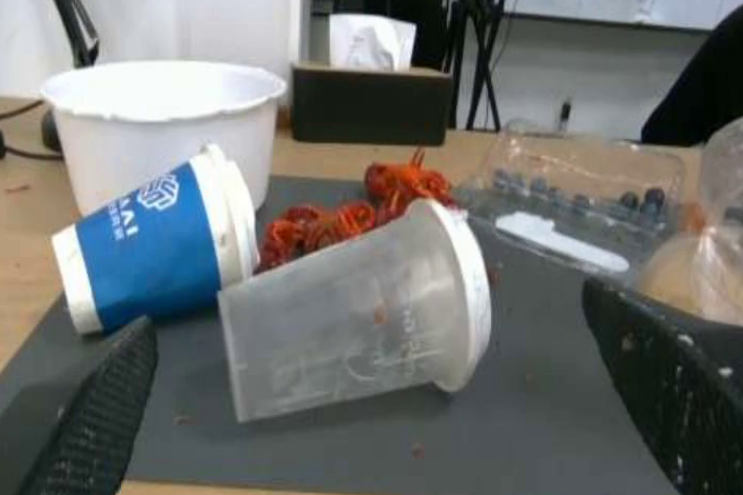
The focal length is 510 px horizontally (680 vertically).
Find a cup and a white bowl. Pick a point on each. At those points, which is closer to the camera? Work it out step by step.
Cup: pixel (385, 311), depth ≈ 27.8 cm
White bowl: pixel (132, 119), depth ≈ 40.5 cm
Comparison: 27.8 < 40.5
Closer to the camera: cup
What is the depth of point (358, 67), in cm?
72.1
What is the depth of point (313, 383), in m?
0.276
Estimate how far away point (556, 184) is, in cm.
60.0
